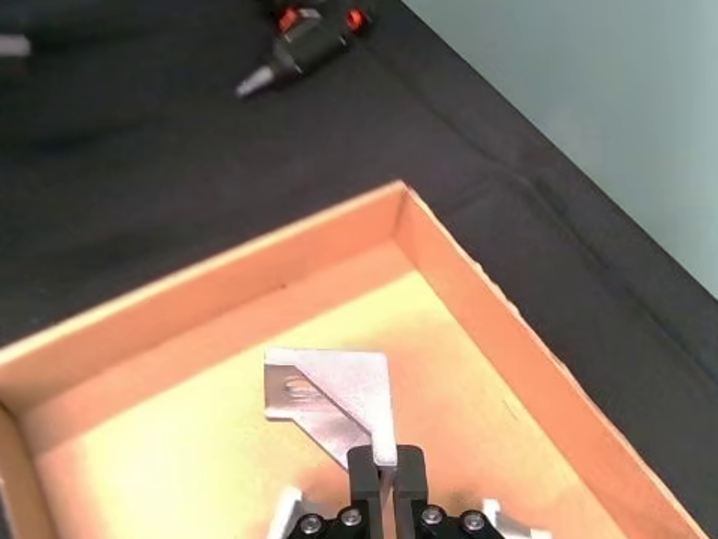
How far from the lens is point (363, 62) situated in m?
0.391

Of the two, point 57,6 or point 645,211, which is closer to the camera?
point 57,6

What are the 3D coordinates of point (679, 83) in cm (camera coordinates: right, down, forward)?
(30.4, -17.7, 56.0)

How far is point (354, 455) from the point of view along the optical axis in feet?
0.495

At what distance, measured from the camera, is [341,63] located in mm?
387

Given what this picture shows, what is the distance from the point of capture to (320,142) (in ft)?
1.142

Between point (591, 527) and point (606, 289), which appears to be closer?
point (591, 527)

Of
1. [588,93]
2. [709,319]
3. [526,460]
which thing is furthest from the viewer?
[588,93]

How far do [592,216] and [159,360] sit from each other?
0.245m

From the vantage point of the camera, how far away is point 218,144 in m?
0.337

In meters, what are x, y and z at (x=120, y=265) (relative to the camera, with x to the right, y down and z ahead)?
(-0.118, -0.002, 0.288)

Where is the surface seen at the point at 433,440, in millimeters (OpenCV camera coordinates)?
(33, 75, 260)

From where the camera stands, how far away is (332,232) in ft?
0.917

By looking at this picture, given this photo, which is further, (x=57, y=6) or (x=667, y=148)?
(x=667, y=148)

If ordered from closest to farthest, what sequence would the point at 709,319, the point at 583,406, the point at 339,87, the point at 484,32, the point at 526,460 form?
1. the point at 583,406
2. the point at 526,460
3. the point at 709,319
4. the point at 339,87
5. the point at 484,32

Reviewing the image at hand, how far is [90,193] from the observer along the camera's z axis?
1.008 feet

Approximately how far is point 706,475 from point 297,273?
0.677 feet

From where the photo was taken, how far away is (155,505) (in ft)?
0.760

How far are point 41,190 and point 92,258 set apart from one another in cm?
5.3

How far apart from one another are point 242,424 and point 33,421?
0.085 m

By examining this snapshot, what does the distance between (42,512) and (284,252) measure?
0.458 feet

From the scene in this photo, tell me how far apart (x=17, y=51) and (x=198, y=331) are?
0.140m

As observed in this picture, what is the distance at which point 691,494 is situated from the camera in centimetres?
26.3
